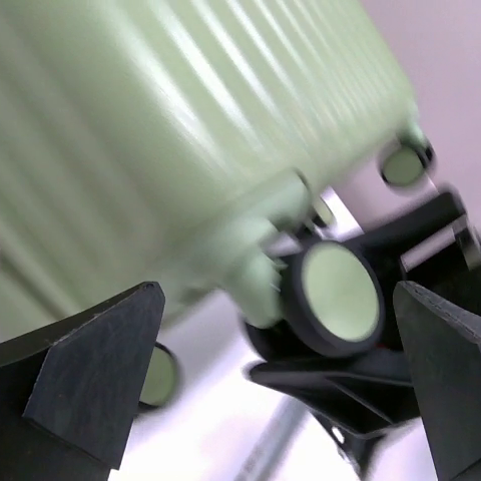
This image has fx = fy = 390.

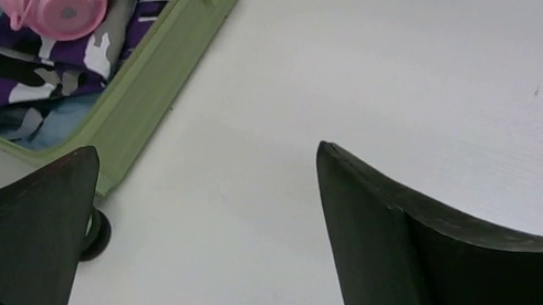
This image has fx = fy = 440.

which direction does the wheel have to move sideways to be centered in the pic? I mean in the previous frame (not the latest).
Left
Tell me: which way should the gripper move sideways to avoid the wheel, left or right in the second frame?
Right
